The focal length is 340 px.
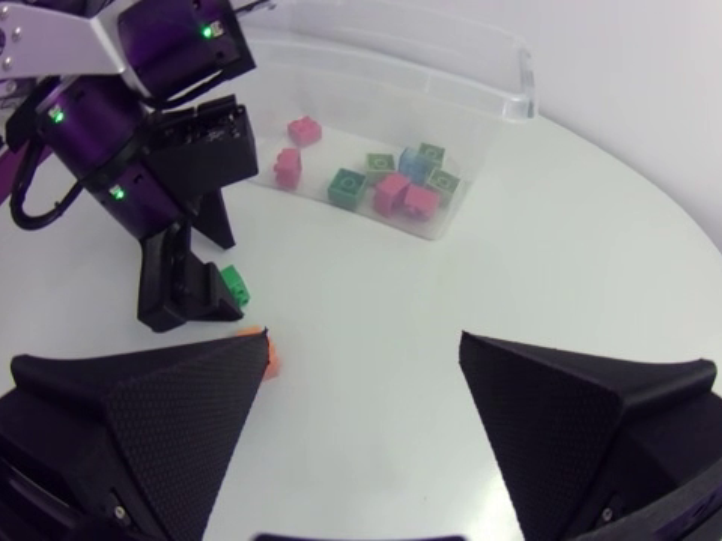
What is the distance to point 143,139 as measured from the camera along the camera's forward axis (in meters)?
0.147

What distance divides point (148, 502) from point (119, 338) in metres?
0.277

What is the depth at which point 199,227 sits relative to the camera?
27.0cm

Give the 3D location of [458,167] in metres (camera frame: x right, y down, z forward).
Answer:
(0.073, -0.077, 0.243)

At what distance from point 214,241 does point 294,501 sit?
22.5 centimetres

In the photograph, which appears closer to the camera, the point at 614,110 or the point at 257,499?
the point at 257,499

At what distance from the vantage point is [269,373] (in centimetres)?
24.0

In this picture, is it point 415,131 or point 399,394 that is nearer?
point 415,131

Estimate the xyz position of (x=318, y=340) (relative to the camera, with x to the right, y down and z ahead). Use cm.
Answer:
(-3.5, 5.7, 27.2)

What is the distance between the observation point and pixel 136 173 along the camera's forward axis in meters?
0.151

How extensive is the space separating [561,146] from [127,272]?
62.3cm

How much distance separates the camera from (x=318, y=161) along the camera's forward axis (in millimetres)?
298

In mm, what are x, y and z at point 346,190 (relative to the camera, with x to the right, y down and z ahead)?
(-14, -76, 319)

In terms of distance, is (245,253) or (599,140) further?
(599,140)

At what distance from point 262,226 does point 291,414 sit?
184mm

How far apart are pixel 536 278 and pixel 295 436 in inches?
10.52

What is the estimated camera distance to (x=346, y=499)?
20.5cm

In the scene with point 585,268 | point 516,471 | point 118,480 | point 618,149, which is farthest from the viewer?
point 618,149

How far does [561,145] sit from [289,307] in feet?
1.595

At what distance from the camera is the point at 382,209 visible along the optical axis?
1.055 feet

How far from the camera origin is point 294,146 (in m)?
0.292

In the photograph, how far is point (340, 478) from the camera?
213 mm

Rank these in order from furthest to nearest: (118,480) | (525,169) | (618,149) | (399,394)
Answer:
(618,149) → (525,169) → (399,394) → (118,480)
